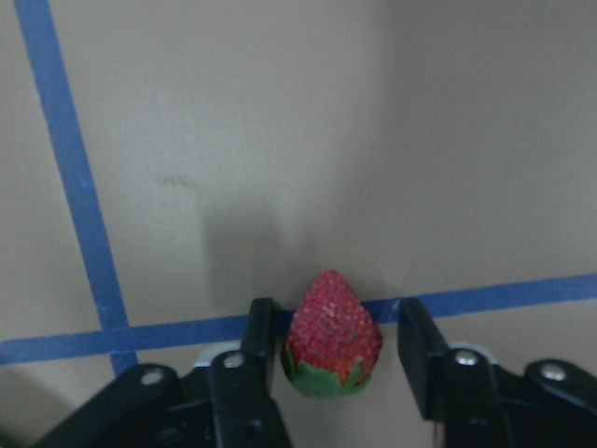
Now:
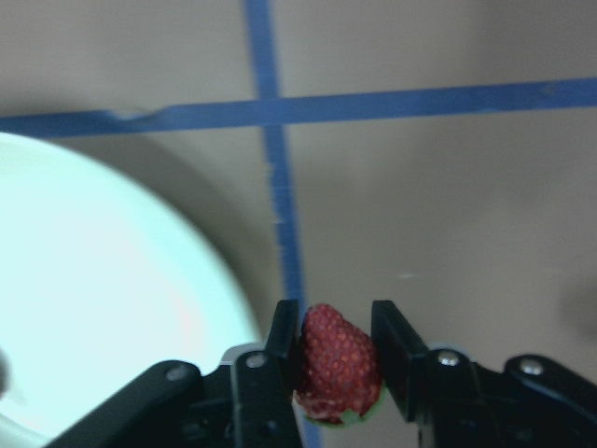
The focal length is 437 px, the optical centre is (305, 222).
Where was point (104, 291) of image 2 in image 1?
out of view
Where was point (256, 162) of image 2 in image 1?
hidden
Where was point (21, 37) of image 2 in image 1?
out of view
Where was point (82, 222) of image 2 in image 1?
out of view
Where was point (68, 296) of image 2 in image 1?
out of view
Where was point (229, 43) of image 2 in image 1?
[63, 279]
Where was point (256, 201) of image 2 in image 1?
hidden
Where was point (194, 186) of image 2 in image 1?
[41, 416]
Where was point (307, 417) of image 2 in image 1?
on the gripper
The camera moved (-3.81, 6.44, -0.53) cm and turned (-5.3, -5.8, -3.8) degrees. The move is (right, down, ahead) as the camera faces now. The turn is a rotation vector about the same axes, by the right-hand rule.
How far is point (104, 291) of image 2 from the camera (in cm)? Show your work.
Match in image 1: out of view, so can't triangulate
Depth by eye ~ 19.7 cm
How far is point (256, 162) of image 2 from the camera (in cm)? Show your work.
Match in image 1: hidden, so can't triangulate
Depth by eye ~ 17.3 cm
